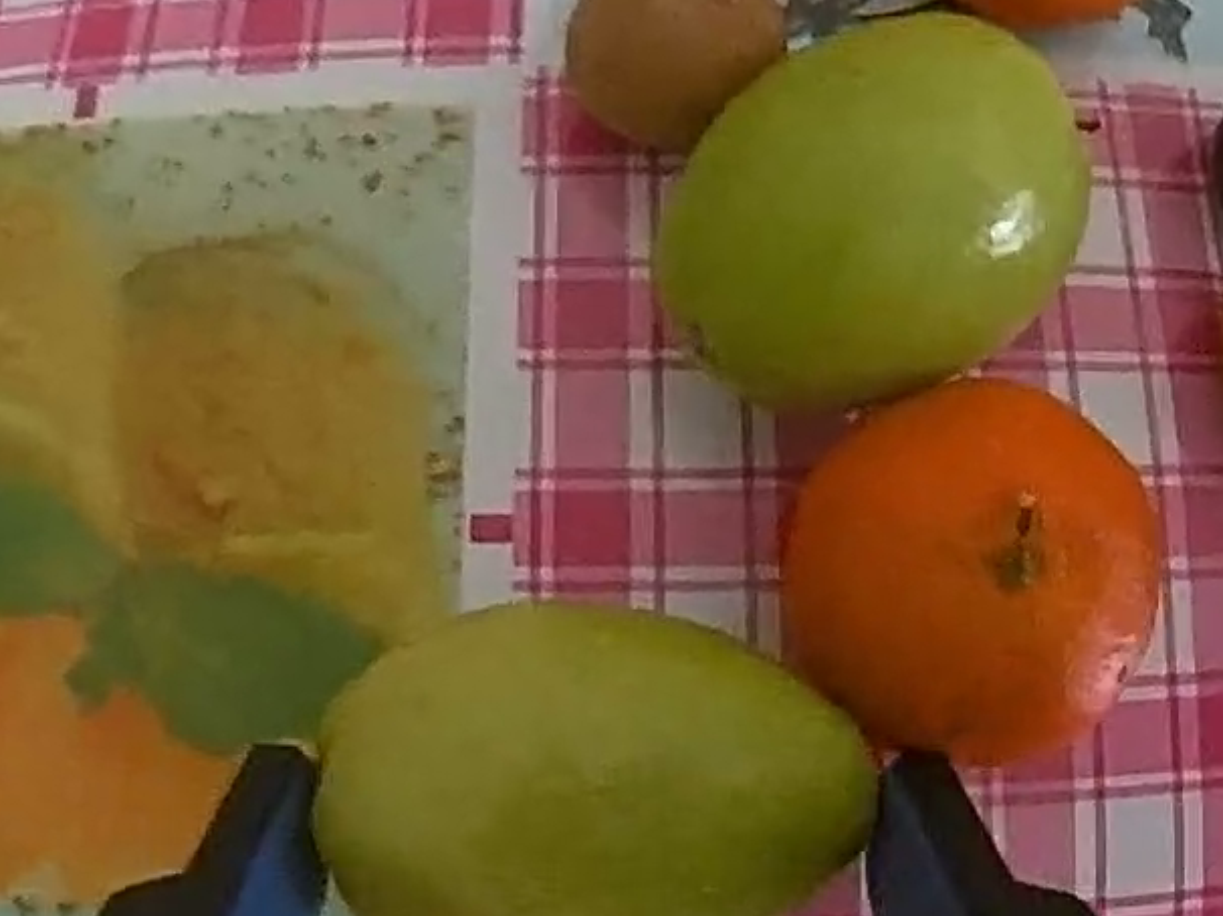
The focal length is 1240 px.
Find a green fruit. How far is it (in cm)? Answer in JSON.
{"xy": [566, 797], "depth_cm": 10.2}
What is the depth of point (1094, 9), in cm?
14.3
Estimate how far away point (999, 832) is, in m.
0.13
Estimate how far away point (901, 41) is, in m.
0.12
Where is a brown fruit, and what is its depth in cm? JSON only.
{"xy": [666, 33], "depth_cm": 13.7}
